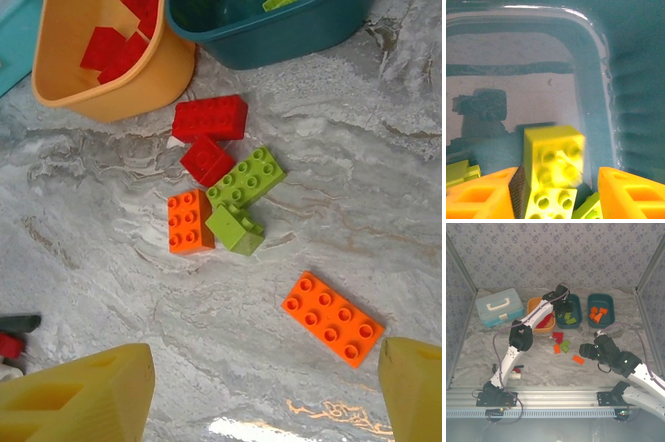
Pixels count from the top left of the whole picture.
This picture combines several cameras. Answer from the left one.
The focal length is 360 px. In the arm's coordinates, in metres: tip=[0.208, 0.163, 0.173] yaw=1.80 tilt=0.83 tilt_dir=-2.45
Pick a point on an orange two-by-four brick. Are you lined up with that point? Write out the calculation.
Orange two-by-four brick: pixel (332, 318)
Spot straight below the gripper: (372, 336)
Error right in the image ≈ -0.024 m
Error up in the image ≈ 0.011 m
Image right, in the arm's axes = (cos(yaw), sin(yaw)) = (cos(1.80), sin(1.80)) = (-0.227, 0.974)
Image up, in the arm's axes = (-sin(yaw), cos(yaw)) = (-0.974, -0.227)
Move = error right · image right + error up · image up = -0.024 · (-0.227, 0.974) + 0.011 · (-0.974, -0.227) = (-0.005, -0.026) m
Goal = tip + move = (0.208, 0.163) + (-0.005, -0.026) = (0.203, 0.137) m
Length of the move = √((-0.005)² + (-0.026)²) = 0.026 m
Lined up (within 0.02 m)? 0.026 ≥ 0.02, so no
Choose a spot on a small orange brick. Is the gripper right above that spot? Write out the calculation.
Small orange brick: pixel (190, 219)
Spot straight below the gripper: (372, 336)
Error right in the image ≈ -0.130 m
Error up in the image ≈ 0.090 m
Image right, in the arm's axes = (cos(yaw), sin(yaw)) = (cos(1.80), sin(1.80)) = (-0.227, 0.974)
Image up, in the arm's axes = (-sin(yaw), cos(yaw)) = (-0.974, -0.227)
Move = error right · image right + error up · image up = -0.130 · (-0.227, 0.974) + 0.090 · (-0.974, -0.227) = (-0.058, -0.147) m
Goal = tip + move = (0.208, 0.163) + (-0.058, -0.147) = (0.150, 0.016) m
Length of the move = √((-0.058)² + (-0.147)²) = 0.158 m
Lined up (within 0.02 m)? 0.158 ≥ 0.02, so no
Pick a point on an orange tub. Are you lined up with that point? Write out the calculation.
Orange tub: pixel (85, 96)
Spot straight below the gripper: (372, 336)
Error right in the image ≈ -0.207 m
Error up in the image ≈ 0.198 m
Image right, in the arm's axes = (cos(yaw), sin(yaw)) = (cos(1.80), sin(1.80)) = (-0.227, 0.974)
Image up, in the arm's axes = (-sin(yaw), cos(yaw)) = (-0.974, -0.227)
Move = error right · image right + error up · image up = -0.207 · (-0.227, 0.974) + 0.198 · (-0.974, -0.227) = (-0.146, -0.247) m
Goal = tip + move = (0.208, 0.163) + (-0.146, -0.247) = (0.062, -0.084) m
Length of the move = √((-0.146)² + (-0.247)²) = 0.287 m
Lined up (within 0.02 m)? 0.287 ≥ 0.02, so no
